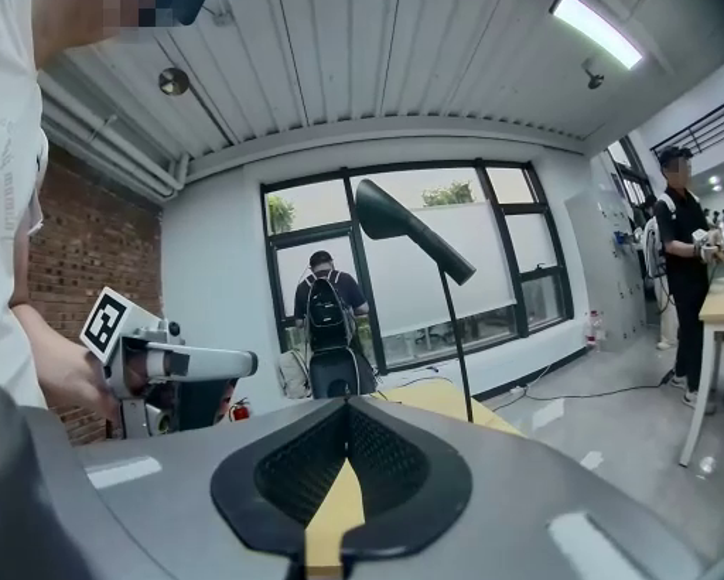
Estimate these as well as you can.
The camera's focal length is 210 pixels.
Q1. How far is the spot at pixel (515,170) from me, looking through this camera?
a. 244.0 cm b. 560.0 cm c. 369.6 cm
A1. a

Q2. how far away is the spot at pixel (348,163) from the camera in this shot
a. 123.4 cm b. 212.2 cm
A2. b

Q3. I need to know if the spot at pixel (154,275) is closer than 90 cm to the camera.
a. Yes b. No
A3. b

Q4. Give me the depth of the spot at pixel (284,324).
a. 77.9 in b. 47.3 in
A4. a

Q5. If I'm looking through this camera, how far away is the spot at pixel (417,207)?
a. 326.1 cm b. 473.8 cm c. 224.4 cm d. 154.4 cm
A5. c

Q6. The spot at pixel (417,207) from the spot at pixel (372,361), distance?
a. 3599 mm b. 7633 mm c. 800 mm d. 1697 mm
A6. d

